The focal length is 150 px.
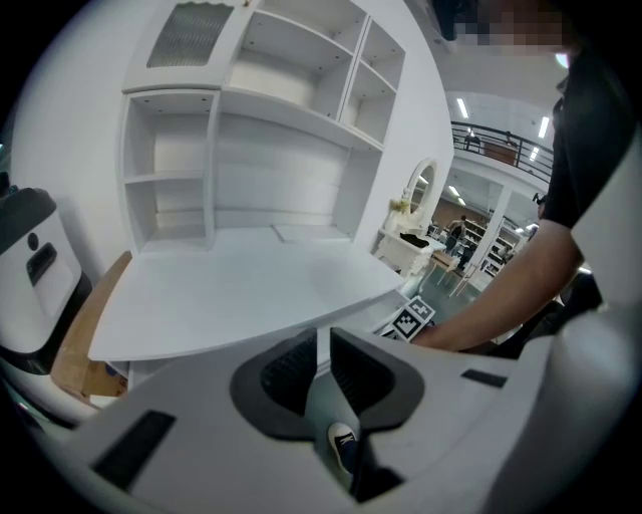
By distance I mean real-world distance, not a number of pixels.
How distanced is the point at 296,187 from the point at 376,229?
2.884 ft

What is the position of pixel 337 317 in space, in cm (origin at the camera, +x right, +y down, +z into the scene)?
(5.5, 22.3, 51.5)

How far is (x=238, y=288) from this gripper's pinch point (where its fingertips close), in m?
0.339

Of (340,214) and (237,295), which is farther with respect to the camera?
(340,214)

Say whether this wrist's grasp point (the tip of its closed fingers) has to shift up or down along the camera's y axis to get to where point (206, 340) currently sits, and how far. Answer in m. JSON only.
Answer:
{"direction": "down", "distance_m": 0.108}

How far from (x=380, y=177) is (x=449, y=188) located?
5.776 metres

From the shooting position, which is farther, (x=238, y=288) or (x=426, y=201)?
(x=426, y=201)

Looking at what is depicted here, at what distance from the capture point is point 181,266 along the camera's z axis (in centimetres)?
35.5

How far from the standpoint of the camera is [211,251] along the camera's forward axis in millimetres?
459

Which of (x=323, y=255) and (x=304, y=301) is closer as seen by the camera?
(x=304, y=301)

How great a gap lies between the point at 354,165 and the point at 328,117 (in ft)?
1.264

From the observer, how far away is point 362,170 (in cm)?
73.1

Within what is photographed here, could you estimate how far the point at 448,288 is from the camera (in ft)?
7.506

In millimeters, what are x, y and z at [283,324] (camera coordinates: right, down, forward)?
(-84, 151, 306)

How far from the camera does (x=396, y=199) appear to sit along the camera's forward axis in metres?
1.278

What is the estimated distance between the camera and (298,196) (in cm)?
78.3

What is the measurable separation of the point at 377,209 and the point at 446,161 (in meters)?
1.520

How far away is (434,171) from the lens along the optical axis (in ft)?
4.253

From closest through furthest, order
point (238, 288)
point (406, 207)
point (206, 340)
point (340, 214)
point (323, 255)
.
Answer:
1. point (206, 340)
2. point (238, 288)
3. point (323, 255)
4. point (340, 214)
5. point (406, 207)

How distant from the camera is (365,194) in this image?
0.742 meters

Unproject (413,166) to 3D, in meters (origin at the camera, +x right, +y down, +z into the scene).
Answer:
(0.856, -0.837, 1.167)

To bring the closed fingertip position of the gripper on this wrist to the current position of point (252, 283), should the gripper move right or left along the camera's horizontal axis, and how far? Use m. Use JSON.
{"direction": "left", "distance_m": 0.200}

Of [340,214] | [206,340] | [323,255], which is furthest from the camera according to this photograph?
[340,214]

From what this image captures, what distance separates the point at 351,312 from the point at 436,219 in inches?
286.09

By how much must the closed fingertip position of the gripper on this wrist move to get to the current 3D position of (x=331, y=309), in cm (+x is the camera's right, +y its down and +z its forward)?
(1.6, 8.8, 26.9)

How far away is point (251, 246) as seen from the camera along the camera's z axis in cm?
55.3

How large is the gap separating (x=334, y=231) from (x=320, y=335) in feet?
2.016
